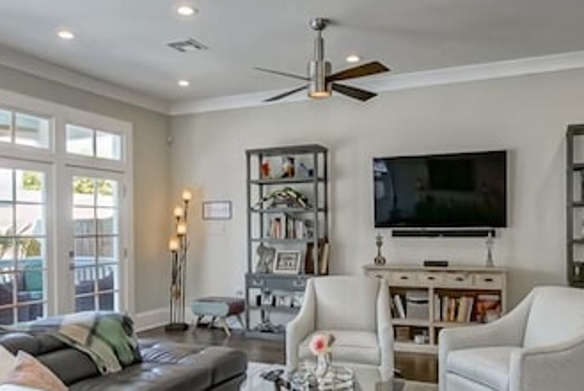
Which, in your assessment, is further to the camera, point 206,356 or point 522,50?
point 522,50

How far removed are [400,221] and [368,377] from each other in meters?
2.72

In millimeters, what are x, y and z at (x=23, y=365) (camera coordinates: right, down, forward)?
(-1353, 860, 2700)

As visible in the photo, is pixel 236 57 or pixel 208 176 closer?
pixel 236 57

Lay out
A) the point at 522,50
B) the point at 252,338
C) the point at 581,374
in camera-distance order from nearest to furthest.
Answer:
the point at 581,374 < the point at 522,50 < the point at 252,338

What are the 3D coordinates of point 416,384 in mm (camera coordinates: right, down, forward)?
(1006, 1532, 4241)

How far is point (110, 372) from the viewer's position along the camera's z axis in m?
3.29

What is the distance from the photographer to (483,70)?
5.50 meters

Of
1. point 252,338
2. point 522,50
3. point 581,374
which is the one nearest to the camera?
point 581,374

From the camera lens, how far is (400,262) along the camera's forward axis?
580 centimetres

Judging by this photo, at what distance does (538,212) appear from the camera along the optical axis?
526 centimetres

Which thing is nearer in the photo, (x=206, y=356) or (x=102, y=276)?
(x=206, y=356)

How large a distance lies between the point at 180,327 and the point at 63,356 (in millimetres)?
3463

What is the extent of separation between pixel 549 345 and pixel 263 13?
306 cm

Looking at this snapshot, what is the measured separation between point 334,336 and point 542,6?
115 inches

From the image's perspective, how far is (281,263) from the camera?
6.30 meters

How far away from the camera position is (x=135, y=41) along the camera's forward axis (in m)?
4.81

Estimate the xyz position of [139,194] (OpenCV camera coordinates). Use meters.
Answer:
(-1.90, 0.00, 6.73)

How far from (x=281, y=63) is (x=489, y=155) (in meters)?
2.28

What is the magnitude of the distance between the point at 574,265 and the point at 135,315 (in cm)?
486

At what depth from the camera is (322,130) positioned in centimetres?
630

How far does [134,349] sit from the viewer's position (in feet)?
11.7

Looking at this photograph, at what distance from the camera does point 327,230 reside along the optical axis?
244 inches
